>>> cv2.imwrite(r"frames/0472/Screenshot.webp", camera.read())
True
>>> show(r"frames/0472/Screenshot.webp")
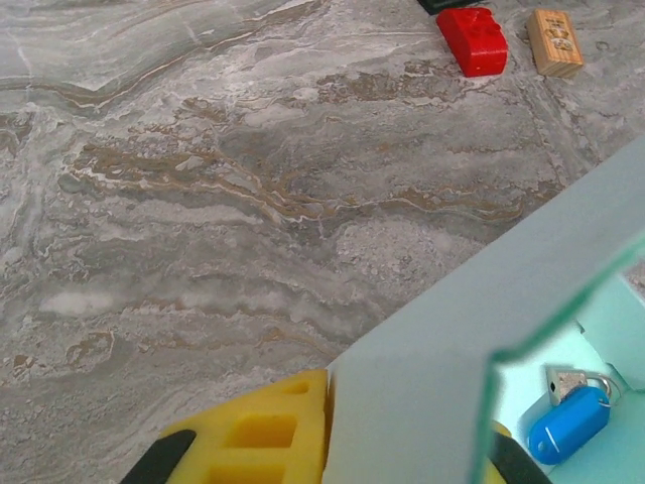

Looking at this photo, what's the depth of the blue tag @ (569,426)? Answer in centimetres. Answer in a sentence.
The blue tag @ (569,426) lies at roughly 19.0 cm from the camera.
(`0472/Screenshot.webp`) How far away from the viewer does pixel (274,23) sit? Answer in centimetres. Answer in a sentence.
The depth of pixel (274,23) is 29.7 cm.
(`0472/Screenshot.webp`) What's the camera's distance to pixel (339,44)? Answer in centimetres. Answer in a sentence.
Pixel (339,44) appears at a camera distance of 29.6 cm.
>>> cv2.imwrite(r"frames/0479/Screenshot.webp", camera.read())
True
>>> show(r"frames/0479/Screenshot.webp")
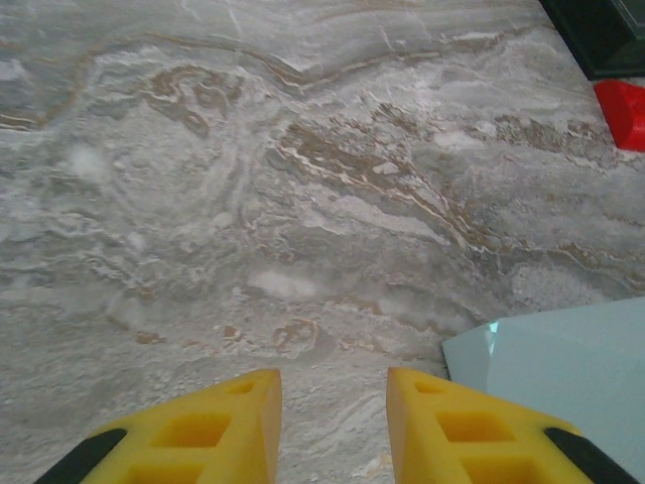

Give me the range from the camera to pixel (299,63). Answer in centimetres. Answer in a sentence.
The camera depth at pixel (299,63) is 25.2 cm.
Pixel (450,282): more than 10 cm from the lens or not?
Yes.
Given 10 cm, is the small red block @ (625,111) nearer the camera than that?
No.
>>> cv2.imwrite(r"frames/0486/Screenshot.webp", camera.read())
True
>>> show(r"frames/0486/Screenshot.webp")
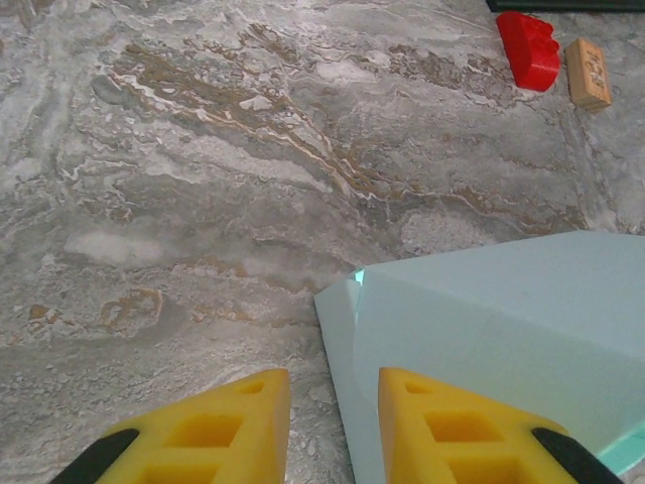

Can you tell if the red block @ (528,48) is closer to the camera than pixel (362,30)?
No.
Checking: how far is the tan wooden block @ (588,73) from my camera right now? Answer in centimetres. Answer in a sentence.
The tan wooden block @ (588,73) sits 32.3 cm from the camera.
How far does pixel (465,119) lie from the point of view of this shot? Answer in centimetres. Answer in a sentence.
The range from the camera to pixel (465,119) is 26.4 cm.
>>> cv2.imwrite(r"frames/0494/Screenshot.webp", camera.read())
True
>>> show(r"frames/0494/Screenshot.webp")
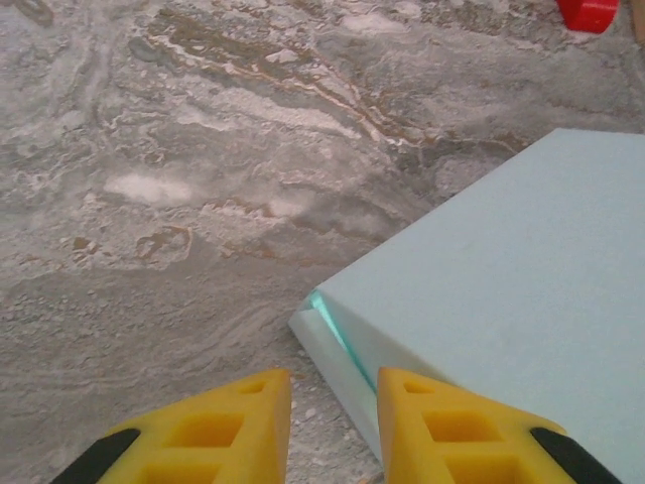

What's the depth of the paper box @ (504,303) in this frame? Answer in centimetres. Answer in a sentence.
The picture puts the paper box @ (504,303) at a depth of 10.5 cm.
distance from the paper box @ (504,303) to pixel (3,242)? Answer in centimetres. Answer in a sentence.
From the paper box @ (504,303) to pixel (3,242) it is 17.2 cm.
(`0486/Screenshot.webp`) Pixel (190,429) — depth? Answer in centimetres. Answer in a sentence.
Pixel (190,429) has a depth from the camera of 7.0 cm.
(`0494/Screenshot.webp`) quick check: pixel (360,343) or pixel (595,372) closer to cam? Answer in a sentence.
Of pixel (360,343) and pixel (595,372), the lower depth value goes to pixel (595,372).
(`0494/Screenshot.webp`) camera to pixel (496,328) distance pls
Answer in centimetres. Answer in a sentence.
Pixel (496,328) is at a depth of 10.0 cm.
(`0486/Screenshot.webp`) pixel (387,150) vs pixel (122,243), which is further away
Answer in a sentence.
Between pixel (387,150) and pixel (122,243), the more distant from the lens is pixel (387,150).
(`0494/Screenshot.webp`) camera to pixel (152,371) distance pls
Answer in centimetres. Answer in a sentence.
Looking through the camera, pixel (152,371) is about 14.4 cm away.
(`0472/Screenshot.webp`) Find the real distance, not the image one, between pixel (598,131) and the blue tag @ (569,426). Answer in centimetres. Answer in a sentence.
Pixel (598,131) and the blue tag @ (569,426) are 21.8 cm apart.
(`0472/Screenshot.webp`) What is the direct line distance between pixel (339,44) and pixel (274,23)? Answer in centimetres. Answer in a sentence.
Between pixel (339,44) and pixel (274,23), the distance is 5.2 cm.
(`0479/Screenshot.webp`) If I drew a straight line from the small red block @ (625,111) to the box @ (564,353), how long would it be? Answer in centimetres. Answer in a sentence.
A string stretched from the small red block @ (625,111) to the box @ (564,353) would measure 24.5 cm.
